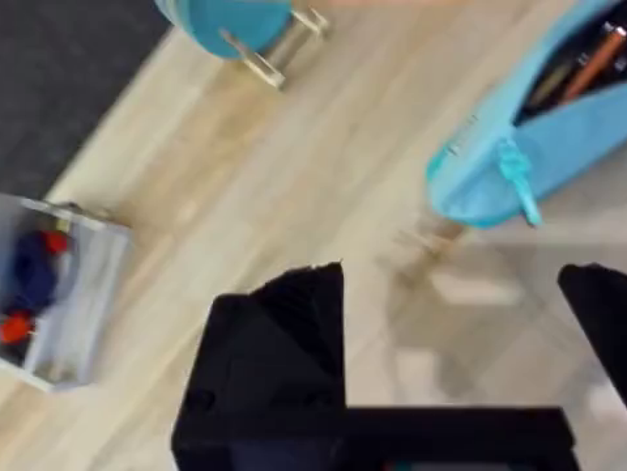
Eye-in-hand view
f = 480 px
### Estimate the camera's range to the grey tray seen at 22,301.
Roughly 0.528 m.

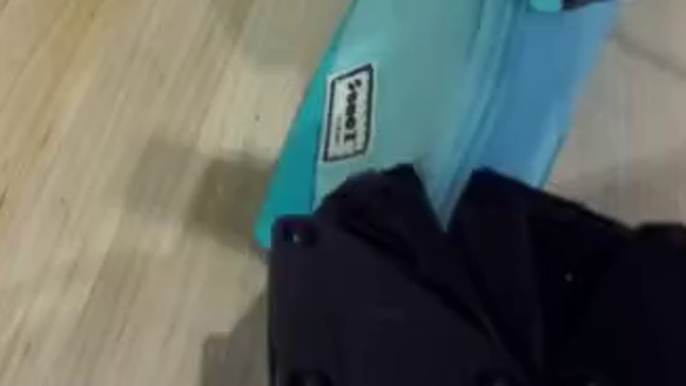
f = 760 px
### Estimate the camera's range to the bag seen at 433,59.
Roughly 0.212 m.

